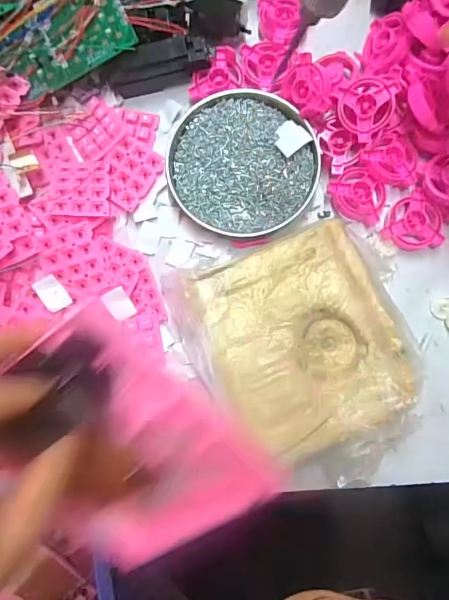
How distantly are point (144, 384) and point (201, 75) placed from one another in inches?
12.28

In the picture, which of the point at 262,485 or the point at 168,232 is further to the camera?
the point at 168,232

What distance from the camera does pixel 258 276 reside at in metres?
0.36

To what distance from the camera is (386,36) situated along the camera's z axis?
14.73 inches

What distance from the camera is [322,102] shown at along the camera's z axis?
370 mm

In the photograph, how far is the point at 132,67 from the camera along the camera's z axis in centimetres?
38.1

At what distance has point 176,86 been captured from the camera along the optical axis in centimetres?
41.3

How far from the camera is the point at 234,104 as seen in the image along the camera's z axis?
0.39 metres

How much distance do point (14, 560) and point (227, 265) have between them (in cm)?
25.0

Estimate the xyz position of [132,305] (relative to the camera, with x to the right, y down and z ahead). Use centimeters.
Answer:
(-8.2, 0.5, 38.3)

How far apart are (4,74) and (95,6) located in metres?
0.10

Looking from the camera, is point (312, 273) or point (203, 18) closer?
point (312, 273)

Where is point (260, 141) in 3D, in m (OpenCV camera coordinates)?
(0.034, -0.146, 0.386)

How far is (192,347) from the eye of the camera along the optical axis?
0.36 m

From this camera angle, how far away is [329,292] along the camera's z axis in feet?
1.18

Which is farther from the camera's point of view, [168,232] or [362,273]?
[168,232]

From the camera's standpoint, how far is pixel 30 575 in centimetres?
75.0

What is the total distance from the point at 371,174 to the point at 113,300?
10.24 inches

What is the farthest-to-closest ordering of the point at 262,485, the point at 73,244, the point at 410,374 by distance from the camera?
the point at 73,244 → the point at 410,374 → the point at 262,485

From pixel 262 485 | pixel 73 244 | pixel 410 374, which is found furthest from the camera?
pixel 73 244

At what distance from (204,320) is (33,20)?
1.017 ft

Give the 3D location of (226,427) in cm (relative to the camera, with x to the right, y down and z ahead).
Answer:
(0.2, 7.5, 24.7)

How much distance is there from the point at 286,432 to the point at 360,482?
0.07 meters
